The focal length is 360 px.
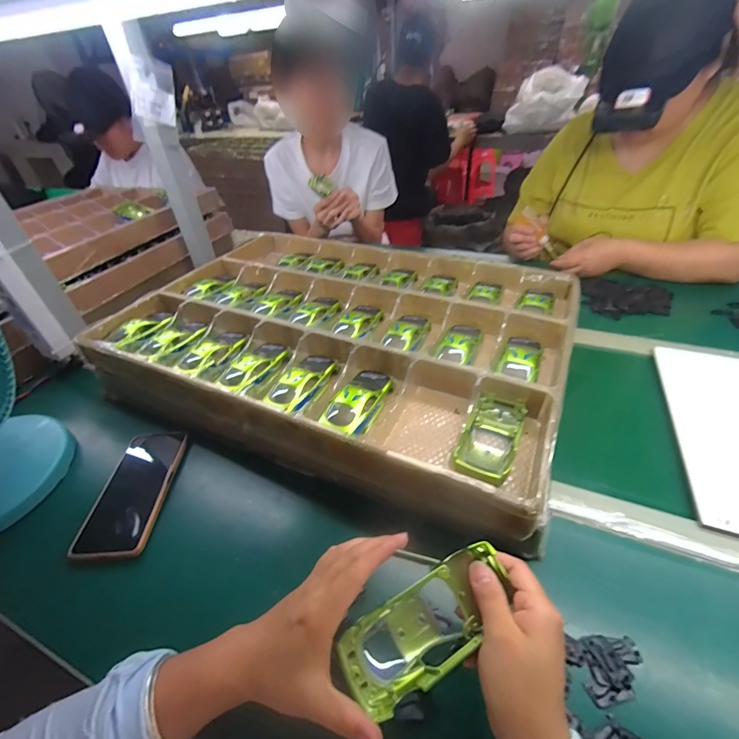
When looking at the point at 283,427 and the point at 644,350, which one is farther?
the point at 644,350

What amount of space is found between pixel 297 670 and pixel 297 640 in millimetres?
17

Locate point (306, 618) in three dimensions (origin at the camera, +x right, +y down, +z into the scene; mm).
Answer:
(-42, 168, 243)

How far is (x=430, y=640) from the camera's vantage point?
0.27m

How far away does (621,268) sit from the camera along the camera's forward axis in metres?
0.77

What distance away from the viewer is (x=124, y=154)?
1.27 metres

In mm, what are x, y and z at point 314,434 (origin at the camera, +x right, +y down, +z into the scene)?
(-58, 69, 382)

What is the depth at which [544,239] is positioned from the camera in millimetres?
819

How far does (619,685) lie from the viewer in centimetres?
28.6

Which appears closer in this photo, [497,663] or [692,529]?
[497,663]

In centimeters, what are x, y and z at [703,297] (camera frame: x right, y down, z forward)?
(63.8, -13.7, 70.6)

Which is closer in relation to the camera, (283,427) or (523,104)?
(283,427)

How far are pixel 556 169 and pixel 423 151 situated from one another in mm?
1046

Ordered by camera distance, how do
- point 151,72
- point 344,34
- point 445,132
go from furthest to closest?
1. point 445,132
2. point 344,34
3. point 151,72

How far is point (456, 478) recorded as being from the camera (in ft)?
1.06

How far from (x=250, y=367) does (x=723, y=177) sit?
3.053ft

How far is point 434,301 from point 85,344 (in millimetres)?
526

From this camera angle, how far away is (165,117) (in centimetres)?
68.4

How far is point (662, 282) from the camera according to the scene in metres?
0.76

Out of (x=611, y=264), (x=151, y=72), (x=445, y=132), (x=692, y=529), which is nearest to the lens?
(x=692, y=529)

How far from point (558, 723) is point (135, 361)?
547mm

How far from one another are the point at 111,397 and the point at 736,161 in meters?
1.17

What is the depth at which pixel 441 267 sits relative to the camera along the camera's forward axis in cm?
68.8
